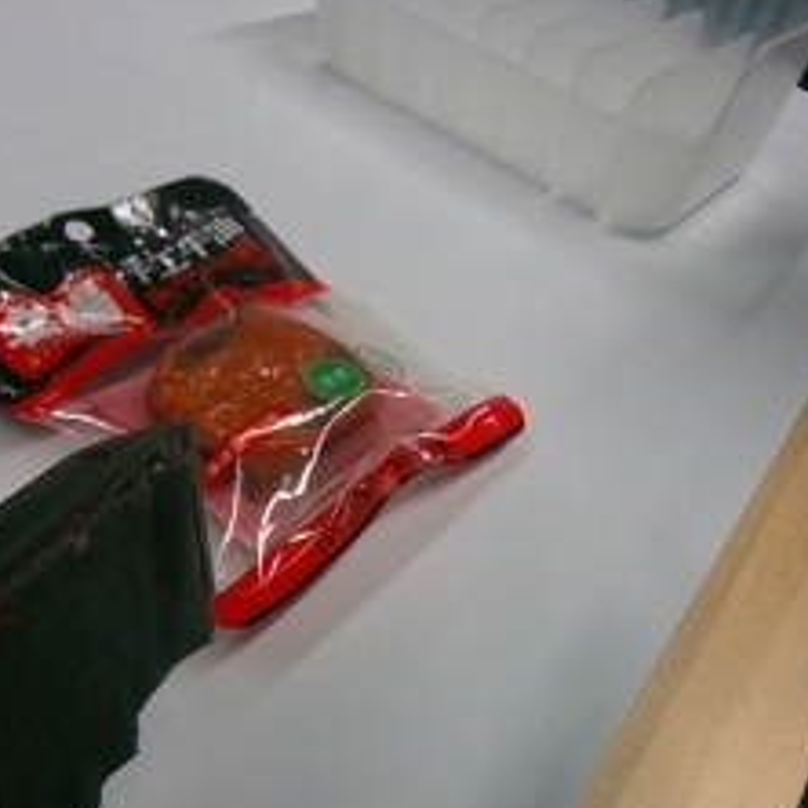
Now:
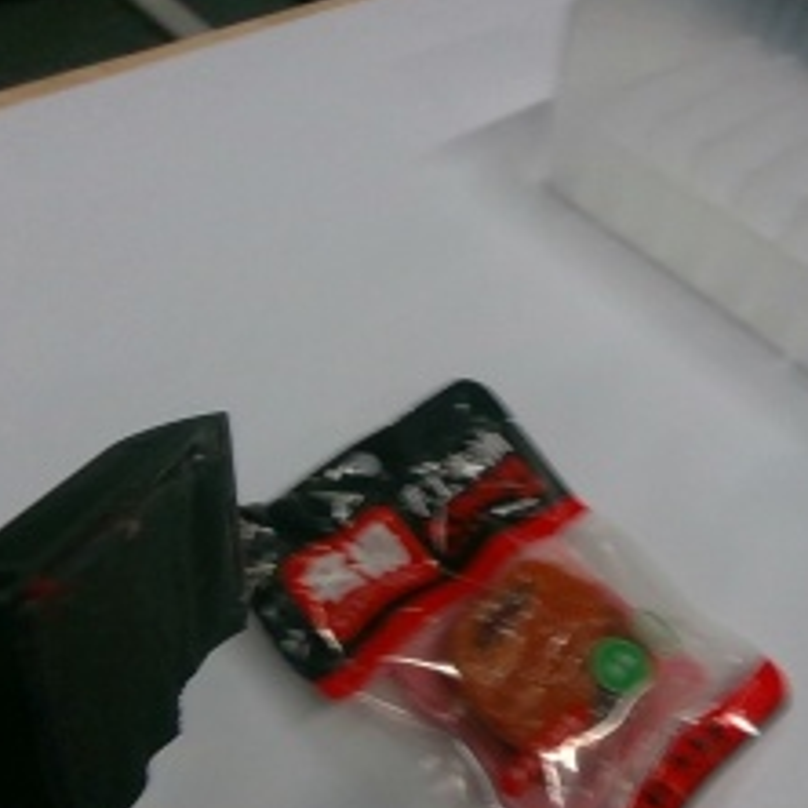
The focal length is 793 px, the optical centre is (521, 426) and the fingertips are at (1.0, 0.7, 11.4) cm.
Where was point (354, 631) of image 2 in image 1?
[49, 367]
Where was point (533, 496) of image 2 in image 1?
[266, 270]
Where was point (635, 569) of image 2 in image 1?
[367, 324]
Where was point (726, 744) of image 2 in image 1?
[449, 453]
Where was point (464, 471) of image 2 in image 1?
[192, 248]
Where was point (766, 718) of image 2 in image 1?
[495, 436]
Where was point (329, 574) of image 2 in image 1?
[27, 322]
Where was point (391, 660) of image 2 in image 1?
[92, 397]
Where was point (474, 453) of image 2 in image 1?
[204, 232]
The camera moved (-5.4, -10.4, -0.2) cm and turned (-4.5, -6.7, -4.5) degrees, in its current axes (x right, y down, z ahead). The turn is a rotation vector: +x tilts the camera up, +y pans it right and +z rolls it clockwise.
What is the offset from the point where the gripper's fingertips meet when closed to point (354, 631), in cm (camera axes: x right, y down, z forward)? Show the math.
Same point in image 1: (49, 367)
Lens distortion: small
With the camera's turn undone = (49, 367) rotated by (4.5, 6.7, 4.5) degrees = (171, 278)
Shift in y = 278 - 631 = -353 px
Pixels from centre = 278 - 426 = -148 px
Depth = (focal length × move down - pixels from centre × move ahead) / shift = (793 × (-10.4) - (-148) × (-0.2)) / (-353) = (-8247.2 - 29.6) / (-353) = -8276.8 / (-353) = 23.4 cm
Right of the camera = (x - centre x) × depth / focal length = (354 - 521) × 23.4 / 793 = -4.9 cm
Down from the camera = (y - centre y) × depth / focal length = (631 - 426) × 23.4 / 793 = 6.0 cm
Offset = (right, down, depth) - fingertips = (-4.9, 6.0, 23.4) - (1.0, 0.7, 11.4) = (-5.9, 5.3, 12.0) cm
Is that point where the fingertips would close? no
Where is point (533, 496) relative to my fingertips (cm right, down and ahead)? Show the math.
Same point in image 1: (266, 270)
Lens distortion: small
With the camera's turn undone = (266, 270) rotated by (4.5, 6.7, 4.5) degrees = (376, 194)
Shift in y = 194 - 496 = -302 px
Pixels from centre = 194 - 426 = -232 px
Depth = (focal length × move down - pixels from centre × move ahead) / shift = (793 × (-10.4) - (-232) × (-0.2)) / (-302) = (-8247.2 - 46.4) / (-302) = -8293.6 / (-302) = 27.5 cm
Right of the camera = (x - centre x) × depth / focal length = (533 - 521) × 27.5 / 793 = 0.4 cm
Down from the camera = (y - centre y) × depth / focal length = (496 - 426) × 27.5 / 793 = 2.4 cm
Offset = (right, down, depth) - fingertips = (0.4, 2.4, 27.5) - (1.0, 0.7, 11.4) = (-0.6, 1.7, 16.1) cm
Is that point where the fingertips would close? no
